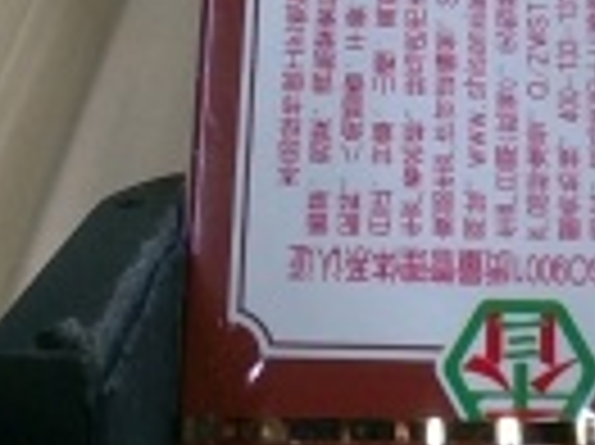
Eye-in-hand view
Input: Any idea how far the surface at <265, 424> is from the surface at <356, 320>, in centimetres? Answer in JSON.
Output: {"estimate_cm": 1.2}
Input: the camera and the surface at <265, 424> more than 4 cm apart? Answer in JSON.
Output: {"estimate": true}
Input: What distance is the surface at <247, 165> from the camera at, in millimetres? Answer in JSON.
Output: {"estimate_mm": 88}
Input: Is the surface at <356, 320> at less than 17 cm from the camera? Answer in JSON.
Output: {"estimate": true}
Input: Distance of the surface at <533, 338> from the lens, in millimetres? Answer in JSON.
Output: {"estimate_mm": 81}
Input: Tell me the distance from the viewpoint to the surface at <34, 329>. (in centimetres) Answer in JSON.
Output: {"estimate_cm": 7.3}
